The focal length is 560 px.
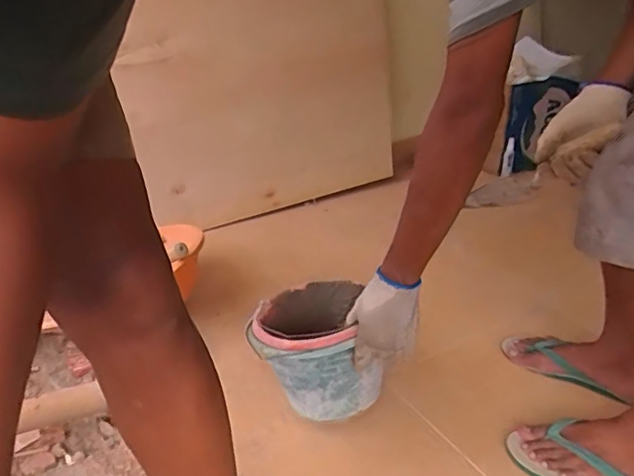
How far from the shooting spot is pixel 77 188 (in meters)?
0.460

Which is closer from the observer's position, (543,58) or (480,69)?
(480,69)

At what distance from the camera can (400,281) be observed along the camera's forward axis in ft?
2.707

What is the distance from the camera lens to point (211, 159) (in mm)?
1749

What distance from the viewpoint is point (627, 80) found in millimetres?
850

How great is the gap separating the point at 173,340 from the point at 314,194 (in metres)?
1.334

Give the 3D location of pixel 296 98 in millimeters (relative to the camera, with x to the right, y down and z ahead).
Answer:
(-66, -457, 1825)

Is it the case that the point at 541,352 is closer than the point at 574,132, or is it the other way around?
the point at 574,132

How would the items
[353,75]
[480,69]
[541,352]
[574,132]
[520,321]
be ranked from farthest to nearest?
1. [353,75]
2. [520,321]
3. [541,352]
4. [574,132]
5. [480,69]

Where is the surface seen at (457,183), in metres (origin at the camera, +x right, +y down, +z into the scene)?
(0.184, -0.072, 0.736)

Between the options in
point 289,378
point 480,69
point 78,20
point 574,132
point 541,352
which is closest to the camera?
point 78,20

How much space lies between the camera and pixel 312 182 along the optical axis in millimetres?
1845

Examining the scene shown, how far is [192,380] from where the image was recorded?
0.552 metres

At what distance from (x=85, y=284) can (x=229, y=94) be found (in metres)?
1.366

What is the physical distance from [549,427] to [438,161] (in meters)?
0.506

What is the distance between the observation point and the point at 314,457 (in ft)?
3.102

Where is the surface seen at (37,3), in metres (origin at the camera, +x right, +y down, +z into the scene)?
(-0.117, -0.098, 0.234)

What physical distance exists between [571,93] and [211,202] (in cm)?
122.8

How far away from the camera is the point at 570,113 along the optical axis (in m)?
0.865

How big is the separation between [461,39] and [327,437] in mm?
682

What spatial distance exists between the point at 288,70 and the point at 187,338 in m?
1.373

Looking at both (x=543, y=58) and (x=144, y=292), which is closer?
(x=144, y=292)

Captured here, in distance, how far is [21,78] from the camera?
0.817 feet
